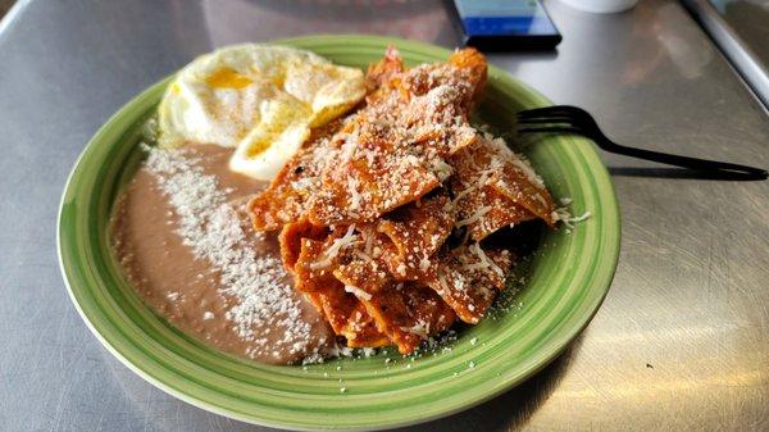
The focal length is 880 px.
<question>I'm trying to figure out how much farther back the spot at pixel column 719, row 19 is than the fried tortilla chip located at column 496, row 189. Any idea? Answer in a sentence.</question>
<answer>The spot at pixel column 719, row 19 is farther from the camera than the fried tortilla chip located at column 496, row 189 by 8.0 in.</answer>
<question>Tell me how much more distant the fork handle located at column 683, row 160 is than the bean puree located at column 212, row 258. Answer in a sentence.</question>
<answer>Behind the bean puree located at column 212, row 258, at a greater camera distance, sits the fork handle located at column 683, row 160, by 2.6 in.</answer>
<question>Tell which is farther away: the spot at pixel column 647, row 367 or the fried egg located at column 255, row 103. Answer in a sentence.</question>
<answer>Ranking the spot at pixel column 647, row 367 and the fried egg located at column 255, row 103 by depth, the farther comes out as the fried egg located at column 255, row 103.</answer>
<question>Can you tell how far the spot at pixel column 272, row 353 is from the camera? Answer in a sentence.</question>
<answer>In this image, the depth of the spot at pixel column 272, row 353 is roughly 13.8 in.</answer>
